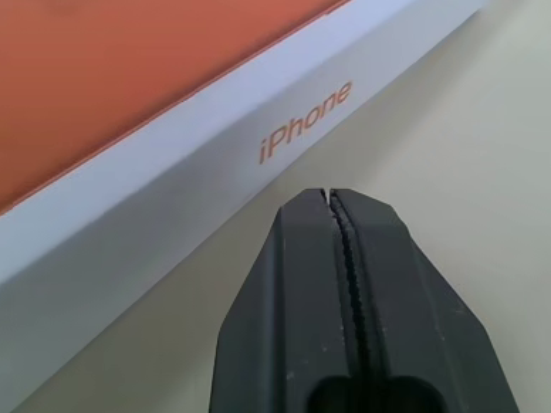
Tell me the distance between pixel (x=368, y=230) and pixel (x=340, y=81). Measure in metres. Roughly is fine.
It comes to 0.05 m.
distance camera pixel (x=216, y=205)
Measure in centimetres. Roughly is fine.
Depth: 11 cm.
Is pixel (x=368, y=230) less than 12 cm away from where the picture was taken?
yes
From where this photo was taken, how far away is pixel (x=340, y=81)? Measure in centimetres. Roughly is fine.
Pixel (x=340, y=81) sits about 12 cm away.
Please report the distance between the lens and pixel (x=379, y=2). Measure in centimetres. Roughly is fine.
Pixel (x=379, y=2) sits about 12 cm away.
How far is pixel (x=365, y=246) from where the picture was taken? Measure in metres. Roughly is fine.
The depth is 0.07 m.
